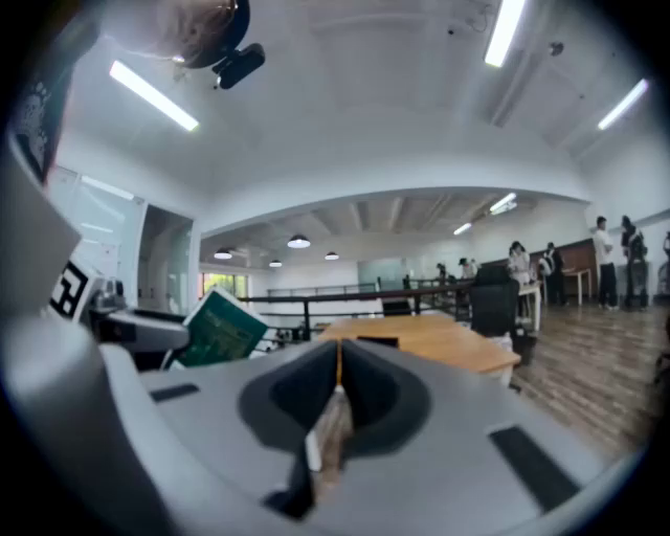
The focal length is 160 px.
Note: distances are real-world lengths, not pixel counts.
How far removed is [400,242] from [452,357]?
22.026ft

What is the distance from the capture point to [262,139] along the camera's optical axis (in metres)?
2.328

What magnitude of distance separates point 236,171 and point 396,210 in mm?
4990

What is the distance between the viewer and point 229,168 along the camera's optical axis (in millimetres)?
2515

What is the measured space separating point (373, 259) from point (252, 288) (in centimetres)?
612.2

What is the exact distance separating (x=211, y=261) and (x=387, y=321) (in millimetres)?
6751

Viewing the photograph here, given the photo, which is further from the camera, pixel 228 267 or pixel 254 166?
pixel 228 267

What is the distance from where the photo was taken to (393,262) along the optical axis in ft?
22.665

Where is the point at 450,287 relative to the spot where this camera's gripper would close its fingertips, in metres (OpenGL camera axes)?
(1.256, -0.227, -1.429)

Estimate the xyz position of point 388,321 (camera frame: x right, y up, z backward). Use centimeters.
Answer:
(43.5, -51.9, -128.9)

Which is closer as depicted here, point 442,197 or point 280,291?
point 442,197

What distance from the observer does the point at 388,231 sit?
7.111 metres

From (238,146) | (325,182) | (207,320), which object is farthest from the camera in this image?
(238,146)

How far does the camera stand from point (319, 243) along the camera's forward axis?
7489mm

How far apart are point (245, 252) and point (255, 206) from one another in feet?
13.560

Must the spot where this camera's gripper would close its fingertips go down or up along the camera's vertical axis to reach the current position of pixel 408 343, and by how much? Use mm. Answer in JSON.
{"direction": "down", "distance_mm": 403}

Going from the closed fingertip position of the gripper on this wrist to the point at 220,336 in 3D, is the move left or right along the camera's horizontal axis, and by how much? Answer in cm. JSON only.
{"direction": "left", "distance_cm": 13.6}

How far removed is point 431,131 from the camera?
174.4 centimetres

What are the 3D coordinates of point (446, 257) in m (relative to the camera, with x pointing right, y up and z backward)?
(4.458, 0.223, -5.792)

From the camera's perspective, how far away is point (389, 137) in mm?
1866

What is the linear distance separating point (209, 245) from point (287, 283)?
3.802m

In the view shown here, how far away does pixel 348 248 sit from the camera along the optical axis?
7.197 meters

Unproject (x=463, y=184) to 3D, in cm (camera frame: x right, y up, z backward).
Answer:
(156.2, 97.6, -155.6)

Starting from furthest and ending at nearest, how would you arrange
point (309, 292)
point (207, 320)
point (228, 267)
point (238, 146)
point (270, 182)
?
point (309, 292)
point (228, 267)
point (238, 146)
point (270, 182)
point (207, 320)

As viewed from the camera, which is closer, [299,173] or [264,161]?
[299,173]

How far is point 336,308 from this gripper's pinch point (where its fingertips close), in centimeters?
693.1

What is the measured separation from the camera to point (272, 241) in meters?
7.339
